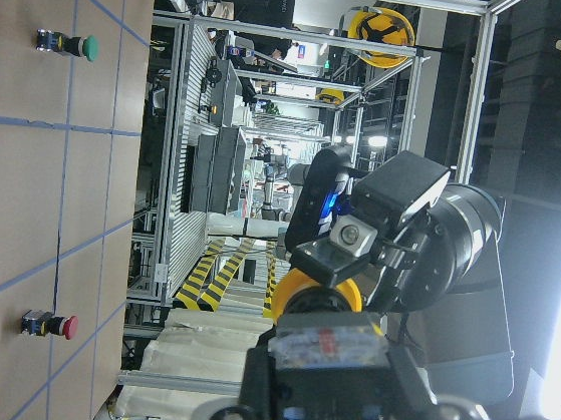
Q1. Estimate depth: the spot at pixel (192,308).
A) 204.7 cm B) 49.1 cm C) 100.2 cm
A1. A

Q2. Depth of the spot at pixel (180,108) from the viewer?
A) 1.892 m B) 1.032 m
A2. A

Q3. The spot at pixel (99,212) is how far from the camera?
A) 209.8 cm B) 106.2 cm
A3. B

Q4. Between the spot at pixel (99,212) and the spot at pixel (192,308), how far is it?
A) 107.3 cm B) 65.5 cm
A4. A

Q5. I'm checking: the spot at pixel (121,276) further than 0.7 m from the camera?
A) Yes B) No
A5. A

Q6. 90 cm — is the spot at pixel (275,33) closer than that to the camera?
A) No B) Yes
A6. A

